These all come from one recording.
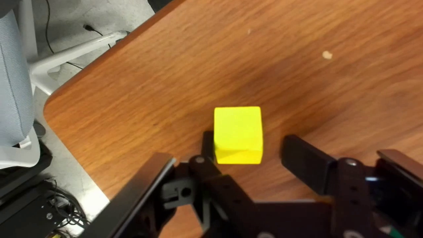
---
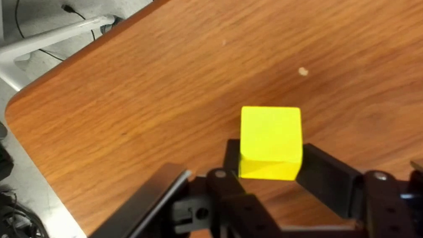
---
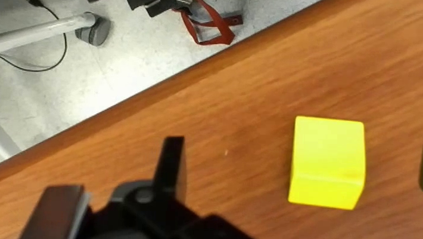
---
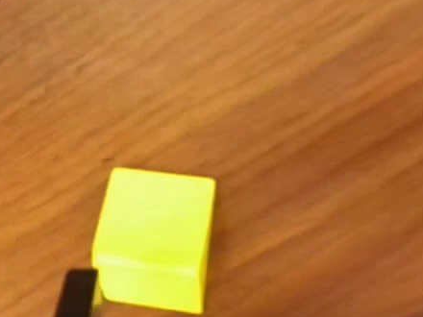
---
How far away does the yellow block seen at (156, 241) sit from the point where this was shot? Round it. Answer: Around 18 cm.
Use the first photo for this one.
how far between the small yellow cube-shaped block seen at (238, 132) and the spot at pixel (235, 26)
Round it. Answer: Around 6 cm.
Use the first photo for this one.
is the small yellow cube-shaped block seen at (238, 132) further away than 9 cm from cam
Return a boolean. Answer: True
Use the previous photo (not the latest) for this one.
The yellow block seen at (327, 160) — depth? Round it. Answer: Around 18 cm.
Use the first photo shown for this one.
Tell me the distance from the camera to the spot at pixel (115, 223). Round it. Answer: Around 8 cm.
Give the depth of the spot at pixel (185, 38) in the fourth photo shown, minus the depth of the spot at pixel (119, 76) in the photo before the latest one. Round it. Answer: -80 cm.
